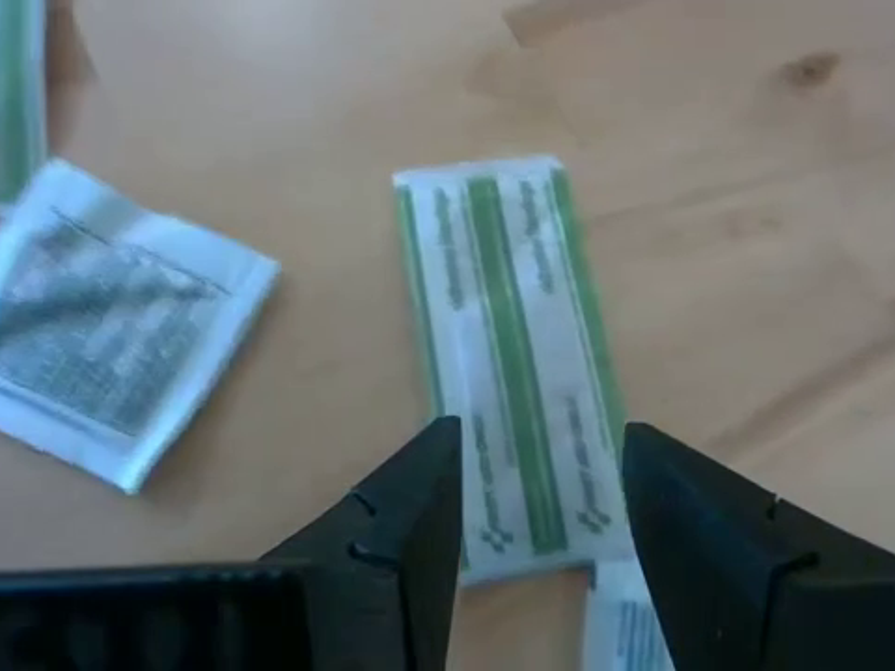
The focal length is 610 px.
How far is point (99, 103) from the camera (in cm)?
13.9
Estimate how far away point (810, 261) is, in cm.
14.3
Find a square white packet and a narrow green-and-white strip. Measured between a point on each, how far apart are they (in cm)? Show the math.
Square white packet: pixel (90, 327), depth ~ 12.3 cm
Narrow green-and-white strip: pixel (509, 355), depth ~ 13.1 cm
Offset in the image plane ~ 8.7 cm
Depth offset = 13.1 - 12.3 = 0.8 cm
Total distance = sqrt(offset in the image plane**2 + depth offset**2) = sqrt(8.7**2 + 0.8**2) = 8.7 cm
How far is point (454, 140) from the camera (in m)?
0.144
